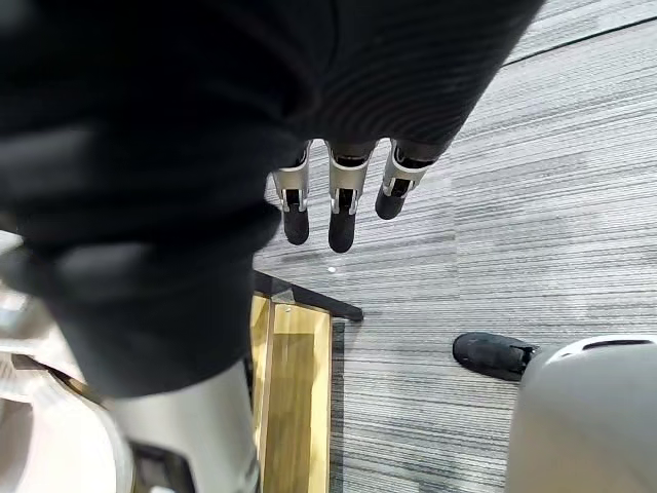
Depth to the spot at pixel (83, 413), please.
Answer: 22.2 centimetres or so.
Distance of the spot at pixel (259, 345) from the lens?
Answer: The spot at pixel (259, 345) sits about 40.6 centimetres away.
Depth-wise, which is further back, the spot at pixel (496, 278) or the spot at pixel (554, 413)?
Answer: Farther: the spot at pixel (496, 278)
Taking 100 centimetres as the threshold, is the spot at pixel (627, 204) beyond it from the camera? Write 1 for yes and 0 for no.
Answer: 0
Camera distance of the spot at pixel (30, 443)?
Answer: About 23.2 centimetres from the camera.
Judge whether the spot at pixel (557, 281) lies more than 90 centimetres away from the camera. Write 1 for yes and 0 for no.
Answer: 0
